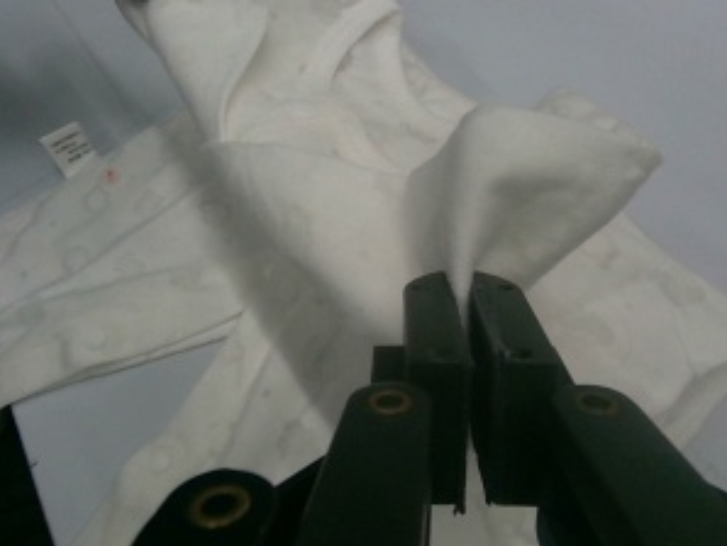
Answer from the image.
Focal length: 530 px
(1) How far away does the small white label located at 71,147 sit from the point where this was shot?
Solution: Looks like 27.5 cm.
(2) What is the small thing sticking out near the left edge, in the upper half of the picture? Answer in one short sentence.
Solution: It is a white tag with dark printing on it.
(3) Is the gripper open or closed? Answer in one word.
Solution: Closed
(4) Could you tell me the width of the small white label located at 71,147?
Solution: Looks like 2.1 cm.
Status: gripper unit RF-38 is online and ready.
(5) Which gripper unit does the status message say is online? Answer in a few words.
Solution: Unit RF-38
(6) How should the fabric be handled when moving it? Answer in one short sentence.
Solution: Lift it slowly and gently so it doesn't snag or stretch.
